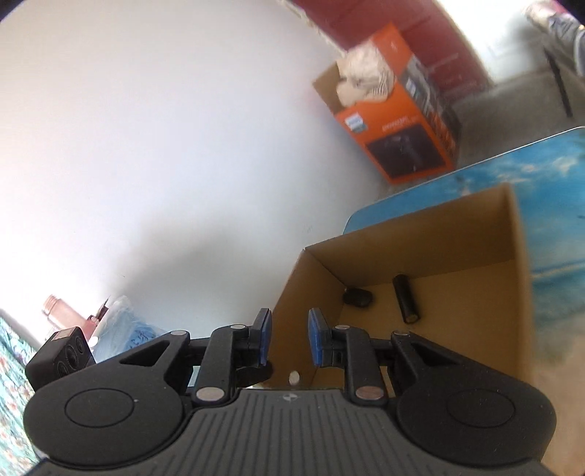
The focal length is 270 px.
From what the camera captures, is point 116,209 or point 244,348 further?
point 116,209

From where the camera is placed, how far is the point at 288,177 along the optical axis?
1147 mm

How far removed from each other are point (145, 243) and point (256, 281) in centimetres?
42.0

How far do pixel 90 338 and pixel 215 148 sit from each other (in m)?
0.789

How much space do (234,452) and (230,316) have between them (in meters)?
0.929

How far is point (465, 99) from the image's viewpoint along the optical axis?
135.6cm

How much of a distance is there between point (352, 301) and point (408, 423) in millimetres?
378

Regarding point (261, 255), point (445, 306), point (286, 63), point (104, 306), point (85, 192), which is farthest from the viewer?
point (286, 63)

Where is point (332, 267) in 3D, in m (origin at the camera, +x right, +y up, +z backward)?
(0.064, -0.027, -0.425)

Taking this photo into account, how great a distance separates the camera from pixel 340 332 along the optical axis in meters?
0.095

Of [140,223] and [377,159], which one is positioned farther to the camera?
[377,159]

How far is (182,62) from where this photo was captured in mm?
904

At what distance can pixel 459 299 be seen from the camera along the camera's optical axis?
11.16 inches

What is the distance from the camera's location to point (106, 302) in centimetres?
67.5

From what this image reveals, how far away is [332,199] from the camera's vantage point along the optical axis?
1277mm

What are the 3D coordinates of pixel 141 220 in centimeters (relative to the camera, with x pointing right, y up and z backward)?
(-48.1, 9.4, -78.3)

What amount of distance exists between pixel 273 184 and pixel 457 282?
901mm

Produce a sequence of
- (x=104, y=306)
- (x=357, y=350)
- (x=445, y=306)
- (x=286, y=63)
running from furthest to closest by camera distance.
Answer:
1. (x=286, y=63)
2. (x=104, y=306)
3. (x=445, y=306)
4. (x=357, y=350)

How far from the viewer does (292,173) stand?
45.84 inches

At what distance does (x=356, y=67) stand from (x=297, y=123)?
42.5 cm

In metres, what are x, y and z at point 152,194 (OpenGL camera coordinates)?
(-0.460, 0.183, -0.813)

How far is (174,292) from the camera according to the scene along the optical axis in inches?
32.39

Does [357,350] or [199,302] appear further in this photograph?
[199,302]
